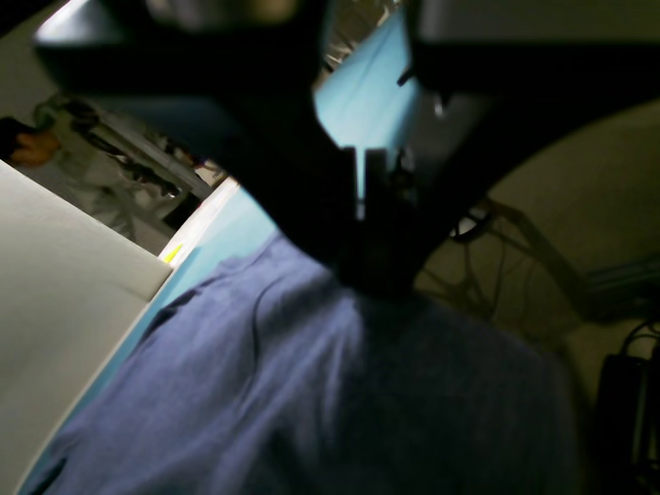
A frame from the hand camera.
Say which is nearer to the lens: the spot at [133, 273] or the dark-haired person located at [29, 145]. spot at [133, 273]
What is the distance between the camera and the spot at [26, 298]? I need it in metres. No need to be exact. 0.75
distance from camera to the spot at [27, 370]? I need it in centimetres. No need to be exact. 72
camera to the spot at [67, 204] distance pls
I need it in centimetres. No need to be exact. 84
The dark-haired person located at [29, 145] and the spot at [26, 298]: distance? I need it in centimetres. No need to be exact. 131
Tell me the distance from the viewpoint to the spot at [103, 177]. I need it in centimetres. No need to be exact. 182
